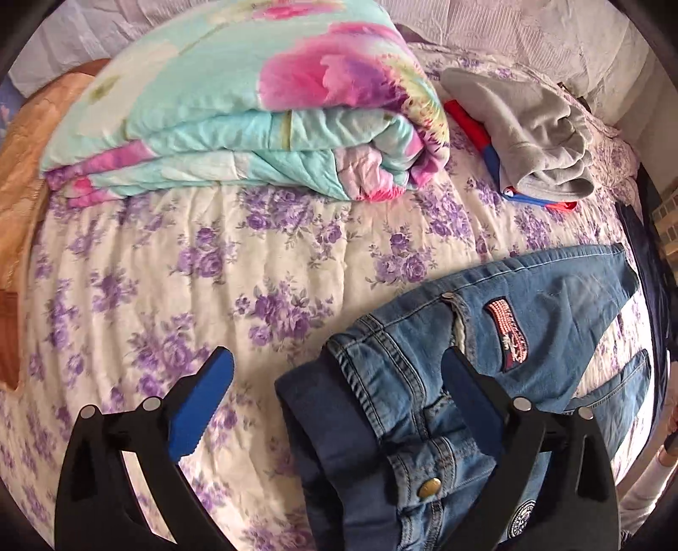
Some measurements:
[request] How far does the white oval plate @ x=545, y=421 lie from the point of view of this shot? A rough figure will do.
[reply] no white oval plate visible
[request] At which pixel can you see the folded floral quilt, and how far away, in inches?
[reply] x=254, y=106, 6 in
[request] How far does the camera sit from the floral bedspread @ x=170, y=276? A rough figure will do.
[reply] 7 in
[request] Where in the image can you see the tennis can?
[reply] not in this picture
